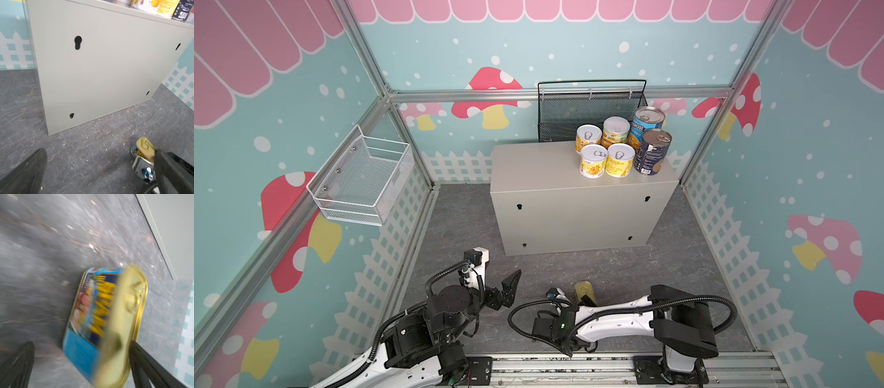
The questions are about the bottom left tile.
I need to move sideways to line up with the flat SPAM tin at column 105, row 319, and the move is 1.9 cm right.
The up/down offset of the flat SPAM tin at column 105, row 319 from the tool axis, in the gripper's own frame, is 2.9 cm up.
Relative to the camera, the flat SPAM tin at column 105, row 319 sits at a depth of 8.2 cm.
